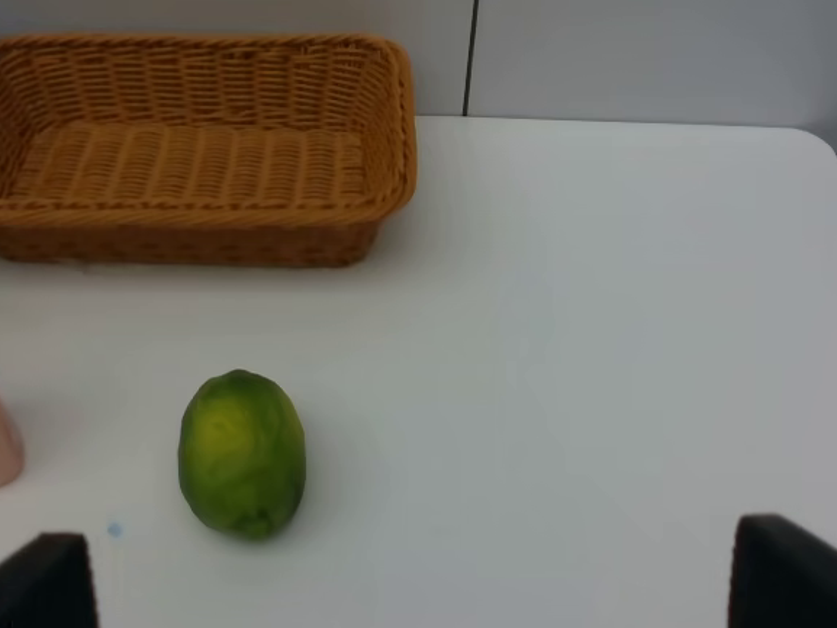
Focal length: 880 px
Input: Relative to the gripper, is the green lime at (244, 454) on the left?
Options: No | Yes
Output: Yes
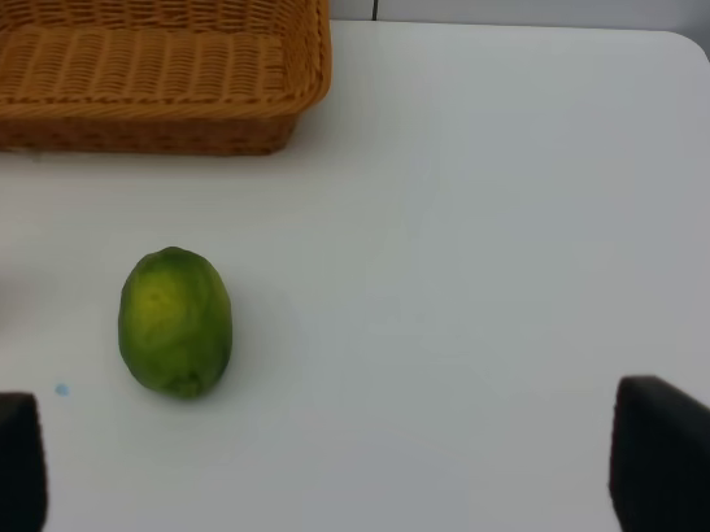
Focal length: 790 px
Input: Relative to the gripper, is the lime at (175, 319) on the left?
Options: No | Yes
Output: Yes
